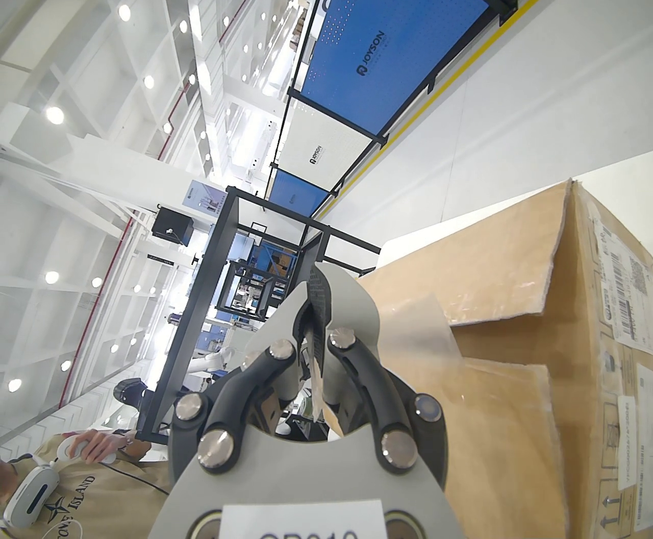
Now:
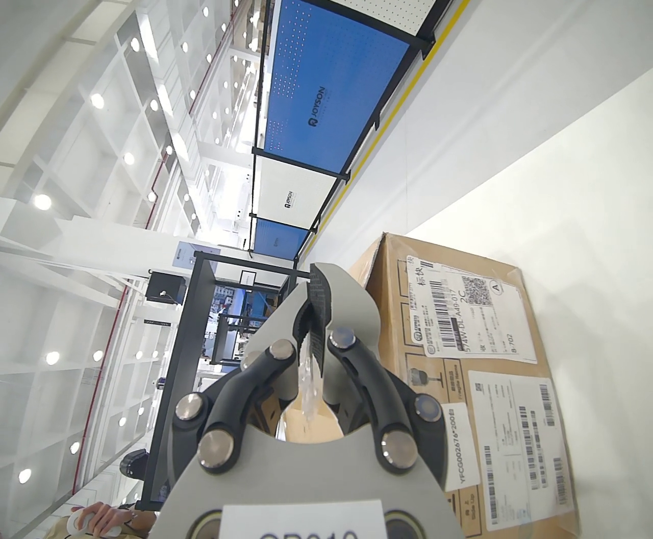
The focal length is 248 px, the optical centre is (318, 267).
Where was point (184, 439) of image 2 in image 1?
on the gripper
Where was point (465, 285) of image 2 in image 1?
[631, 266]
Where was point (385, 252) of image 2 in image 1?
[574, 203]
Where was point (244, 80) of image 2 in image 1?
[284, 14]
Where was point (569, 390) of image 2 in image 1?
out of view
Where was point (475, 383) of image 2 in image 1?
[640, 378]
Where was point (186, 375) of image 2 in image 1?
[198, 314]
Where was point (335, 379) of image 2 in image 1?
on the gripper
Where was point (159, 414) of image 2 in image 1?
[170, 348]
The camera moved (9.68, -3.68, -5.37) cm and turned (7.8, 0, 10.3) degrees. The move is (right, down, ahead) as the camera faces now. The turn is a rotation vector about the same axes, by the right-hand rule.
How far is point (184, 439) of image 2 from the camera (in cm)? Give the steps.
In image 1: it moves with the camera, so can't triangulate
Depth ≈ 6.3 cm
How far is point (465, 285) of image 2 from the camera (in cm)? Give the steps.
In image 1: (631, 266)
Lens distortion: too large to triangulate
Depth ≈ 20.9 cm
